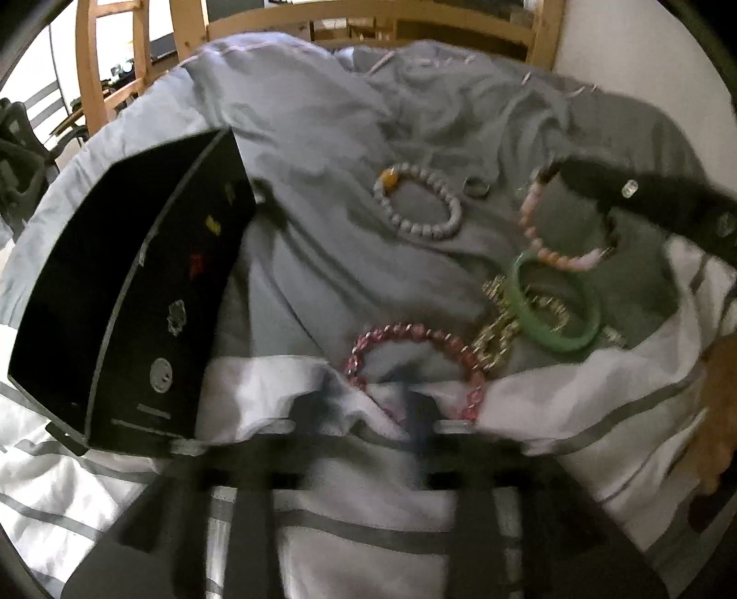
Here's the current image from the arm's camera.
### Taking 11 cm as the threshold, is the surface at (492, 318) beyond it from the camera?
yes

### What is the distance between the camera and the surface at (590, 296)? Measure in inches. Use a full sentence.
Relative to the camera, the surface at (590, 296) sits at a depth of 6.0 in.

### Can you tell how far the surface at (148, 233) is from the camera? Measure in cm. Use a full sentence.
Looking through the camera, the surface at (148, 233) is about 8.6 cm away.

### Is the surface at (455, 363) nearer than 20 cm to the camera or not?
yes

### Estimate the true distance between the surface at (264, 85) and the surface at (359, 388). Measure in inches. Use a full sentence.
The surface at (264, 85) and the surface at (359, 388) are 12.9 in apart.

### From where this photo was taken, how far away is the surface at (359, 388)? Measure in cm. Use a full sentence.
The distance from the camera to the surface at (359, 388) is 11.7 cm.

